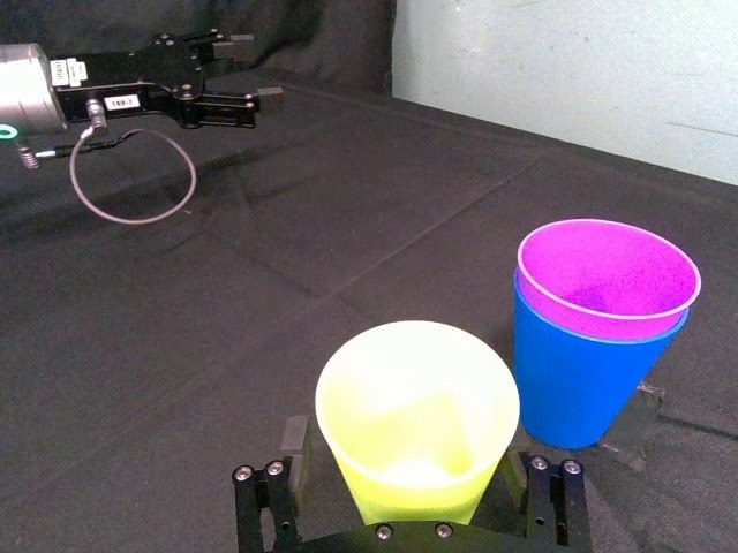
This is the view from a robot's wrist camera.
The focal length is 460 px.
Query: How far into the scene is the yellow-green cup, counting from the camera, in meters? If something is missing from the image, reply 'absent'.
Result: approximately 0.185 metres
Query: What is the direct line distance between pixel column 1, row 156 and pixel column 218, row 92, in meters?
Result: approximately 0.405 metres
Query: Is pixel column 601, row 146 more than 0.31 metres from where the picture was taken? (yes/no)
Result: yes
